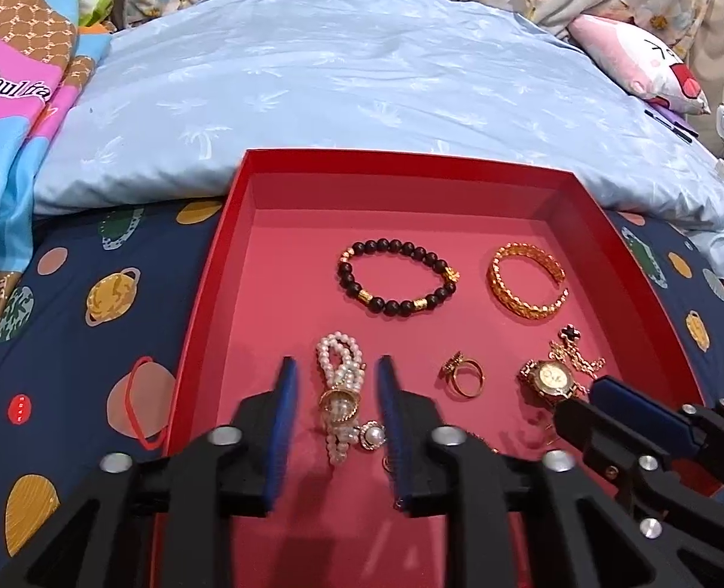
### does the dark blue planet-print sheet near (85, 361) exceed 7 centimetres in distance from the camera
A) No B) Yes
B) Yes

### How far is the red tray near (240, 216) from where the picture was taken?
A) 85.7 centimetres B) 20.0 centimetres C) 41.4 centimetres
B) 20.0 centimetres

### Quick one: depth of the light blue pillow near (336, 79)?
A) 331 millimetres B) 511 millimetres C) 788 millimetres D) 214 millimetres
A) 331 millimetres

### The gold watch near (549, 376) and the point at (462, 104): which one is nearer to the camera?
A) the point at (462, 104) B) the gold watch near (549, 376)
B) the gold watch near (549, 376)

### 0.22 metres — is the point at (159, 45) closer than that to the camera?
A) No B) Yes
A) No

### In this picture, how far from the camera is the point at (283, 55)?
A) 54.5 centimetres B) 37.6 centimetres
B) 37.6 centimetres

